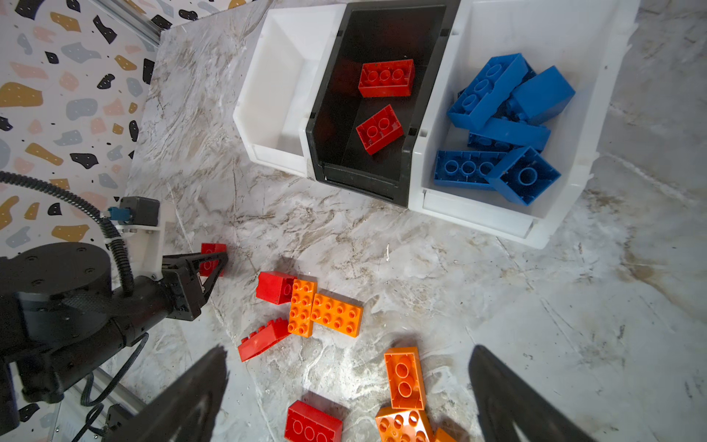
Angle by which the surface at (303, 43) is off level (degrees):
90 deg
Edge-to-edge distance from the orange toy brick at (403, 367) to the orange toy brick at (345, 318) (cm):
3.8 cm
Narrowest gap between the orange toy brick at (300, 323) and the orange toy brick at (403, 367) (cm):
10.0 cm
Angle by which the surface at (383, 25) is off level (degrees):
85 deg
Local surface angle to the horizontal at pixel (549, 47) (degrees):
84 deg
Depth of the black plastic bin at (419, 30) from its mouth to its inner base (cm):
7.7 cm
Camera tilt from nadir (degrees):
24 deg
